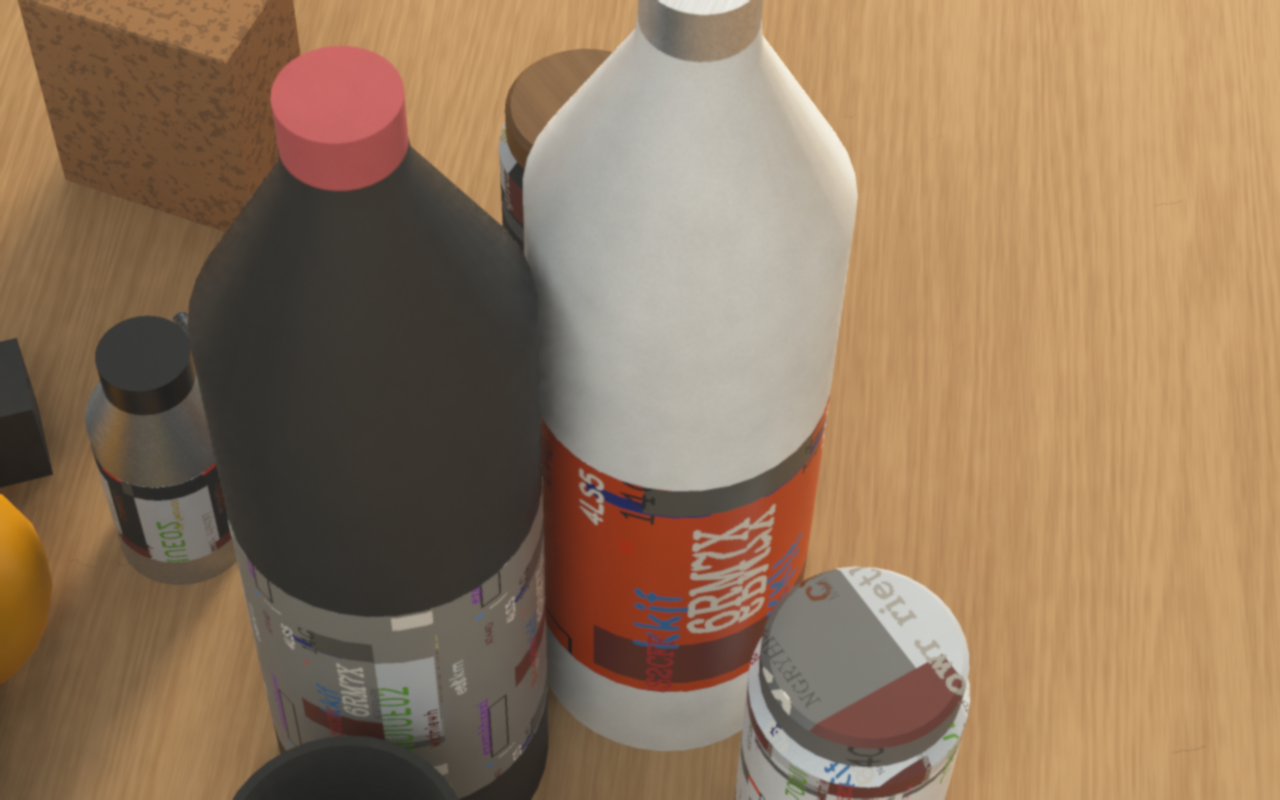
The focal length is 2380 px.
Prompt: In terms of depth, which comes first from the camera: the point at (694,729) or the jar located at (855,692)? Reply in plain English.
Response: The point at (694,729) and the jar located at (855,692) differ in depth, and the closer of them is the jar located at (855,692).

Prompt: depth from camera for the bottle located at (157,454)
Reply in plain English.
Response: The estimated depth of the bottle located at (157,454) from the camera is 30 inches.

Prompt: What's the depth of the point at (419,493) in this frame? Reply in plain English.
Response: The camera is separated from the point at (419,493) by 23 inches.

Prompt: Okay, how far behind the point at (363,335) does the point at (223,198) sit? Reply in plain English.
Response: From the camera, the point at (223,198) is more distant than the point at (363,335) by 13 inches.

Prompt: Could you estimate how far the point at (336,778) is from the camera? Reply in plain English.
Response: In this image, the depth of the point at (336,778) is roughly 27 inches.

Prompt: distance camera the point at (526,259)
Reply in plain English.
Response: In this image, the depth of the point at (526,259) is roughly 25 inches.

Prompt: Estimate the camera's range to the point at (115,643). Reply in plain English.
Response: The scene depth at the point at (115,643) is 32 inches.

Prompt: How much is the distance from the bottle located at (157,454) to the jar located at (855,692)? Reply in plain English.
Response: Going straight from the bottle located at (157,454) to the jar located at (855,692) covers 10 inches.

